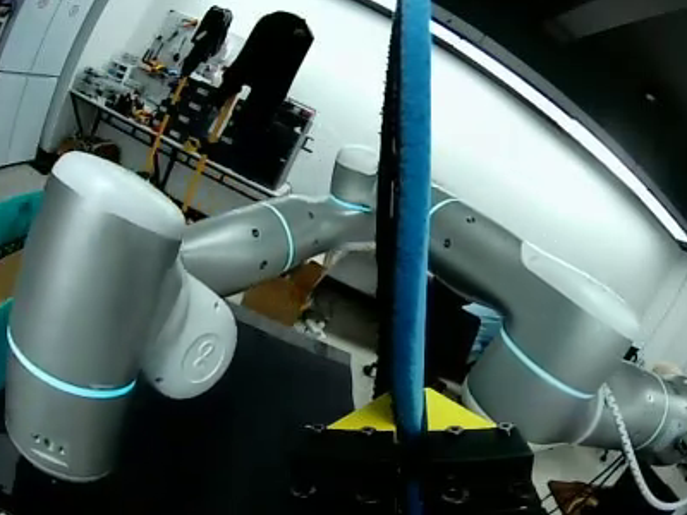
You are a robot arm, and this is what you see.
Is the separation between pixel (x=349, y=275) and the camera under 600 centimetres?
Yes
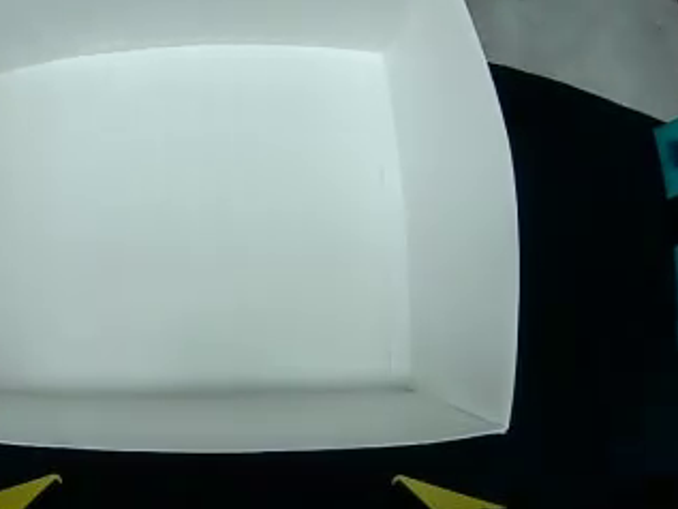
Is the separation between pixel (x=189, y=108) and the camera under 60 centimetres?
Yes
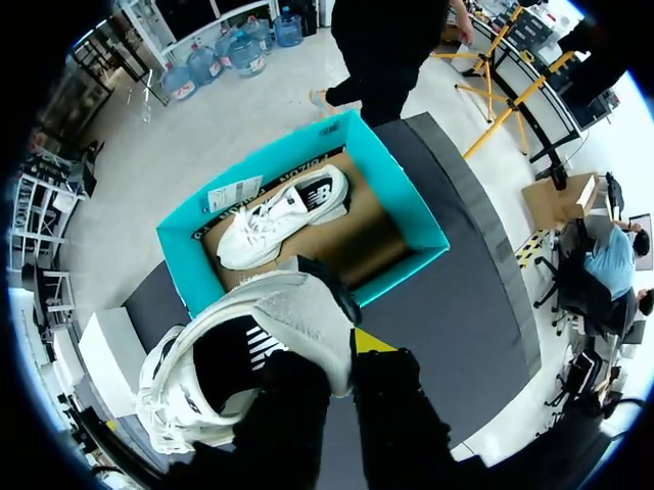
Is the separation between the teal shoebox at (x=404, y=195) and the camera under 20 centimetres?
No
